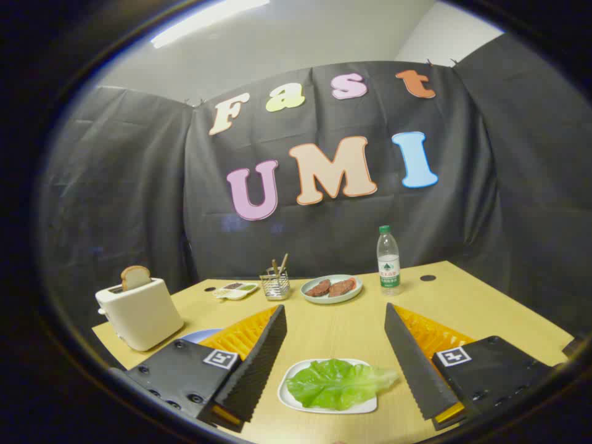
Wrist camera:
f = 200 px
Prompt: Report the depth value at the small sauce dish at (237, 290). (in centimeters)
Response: 74.0 centimeters

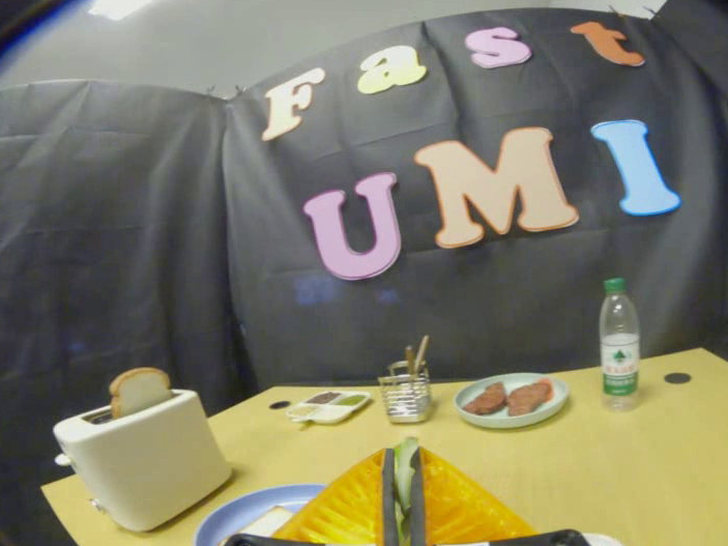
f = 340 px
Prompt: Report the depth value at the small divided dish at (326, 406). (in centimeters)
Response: 66.2 centimeters

